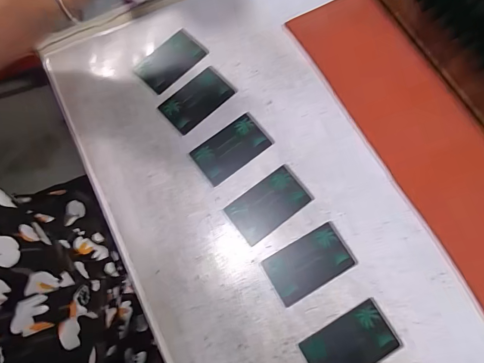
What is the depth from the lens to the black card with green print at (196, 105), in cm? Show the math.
Opposite edges: (169, 122), (224, 78)
Real span across the line of sight ≈ 8.3 cm
Apparent span = √((224 - 169)² + (122 - 78)²) = 70 px
Focal length ≈ 320 px
Distance from the camera = focal length × real span / apparent span = 320 × 8.3 / 70 = 37.9 cm
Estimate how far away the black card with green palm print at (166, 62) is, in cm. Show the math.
Opposite edges: (144, 83), (196, 40)
Real span across the line of sight ≈ 8.3 cm
Apparent span = √((196 - 144)² + (83 - 40)²) = 67 px
Distance from the camera = focal length × real span / apparent span = 320 × 8.3 / 67 = 39.6 cm
